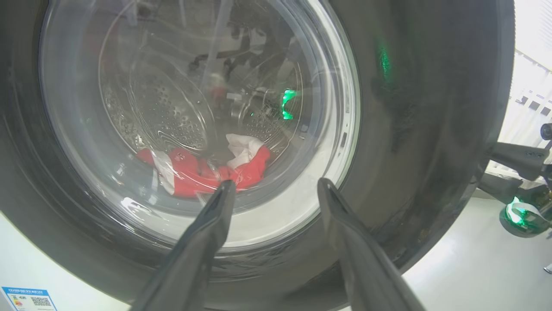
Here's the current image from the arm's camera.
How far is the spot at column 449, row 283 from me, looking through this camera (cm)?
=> About 72.5 cm.
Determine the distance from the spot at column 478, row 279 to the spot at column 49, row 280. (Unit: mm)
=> About 1252 mm.
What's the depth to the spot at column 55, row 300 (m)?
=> About 0.334 m.
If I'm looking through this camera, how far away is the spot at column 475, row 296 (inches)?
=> About 26.8 in.
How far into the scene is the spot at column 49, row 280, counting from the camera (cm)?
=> About 31.2 cm.
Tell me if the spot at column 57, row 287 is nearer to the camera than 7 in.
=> No.
